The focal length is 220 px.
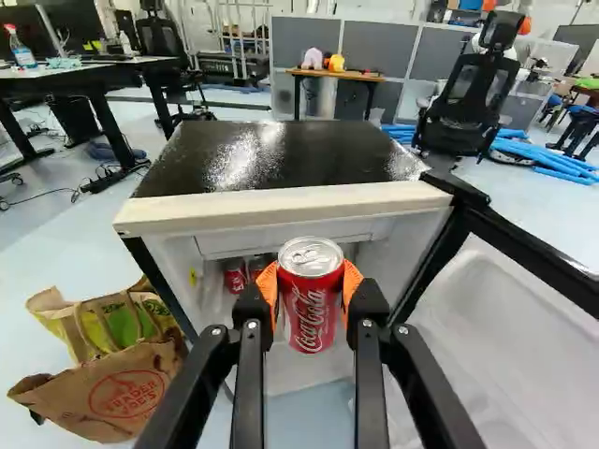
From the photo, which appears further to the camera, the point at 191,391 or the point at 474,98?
the point at 474,98

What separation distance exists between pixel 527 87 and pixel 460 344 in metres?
3.695

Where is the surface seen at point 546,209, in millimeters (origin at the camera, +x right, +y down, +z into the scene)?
(2030, -211, 1866)

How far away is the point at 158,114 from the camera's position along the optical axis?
202.1 cm

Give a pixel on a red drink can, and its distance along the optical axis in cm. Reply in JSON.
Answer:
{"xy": [310, 313], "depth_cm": 18.8}

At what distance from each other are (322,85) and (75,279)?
3.094 metres

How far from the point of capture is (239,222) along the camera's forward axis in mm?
267

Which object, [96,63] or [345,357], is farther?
[96,63]

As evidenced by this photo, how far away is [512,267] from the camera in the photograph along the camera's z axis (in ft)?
0.900

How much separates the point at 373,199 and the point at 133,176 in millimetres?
2296

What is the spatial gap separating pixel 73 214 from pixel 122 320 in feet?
4.100

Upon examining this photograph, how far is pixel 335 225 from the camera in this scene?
0.372 m

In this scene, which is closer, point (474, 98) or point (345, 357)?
point (345, 357)

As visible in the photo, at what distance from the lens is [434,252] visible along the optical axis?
1.240ft

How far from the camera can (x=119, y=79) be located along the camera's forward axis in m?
1.482

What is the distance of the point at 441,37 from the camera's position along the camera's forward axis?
7.778 feet

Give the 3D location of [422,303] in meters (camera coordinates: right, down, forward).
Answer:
(0.177, 0.108, 0.347)

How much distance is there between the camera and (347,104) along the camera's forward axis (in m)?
2.929
